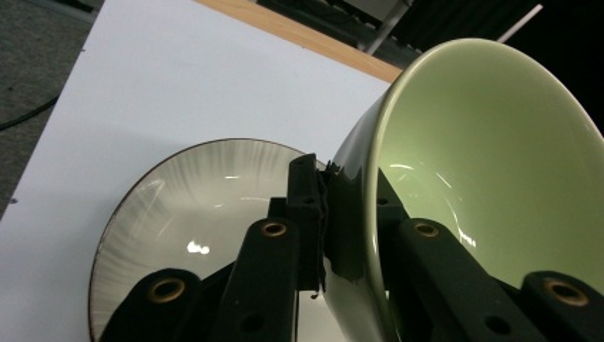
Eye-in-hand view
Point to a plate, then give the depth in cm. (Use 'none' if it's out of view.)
(184, 214), 18 cm
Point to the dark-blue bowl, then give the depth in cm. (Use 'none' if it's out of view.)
none
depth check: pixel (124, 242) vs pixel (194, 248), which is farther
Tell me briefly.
Depth comparison of pixel (124, 242) and pixel (194, 248): the farther is pixel (194, 248).
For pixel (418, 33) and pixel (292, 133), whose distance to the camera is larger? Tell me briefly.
Comparing how far pixel (418, 33) and pixel (292, 133) are from the camera, the farther is pixel (418, 33).
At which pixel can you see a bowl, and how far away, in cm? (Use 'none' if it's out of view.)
(492, 164), 17 cm
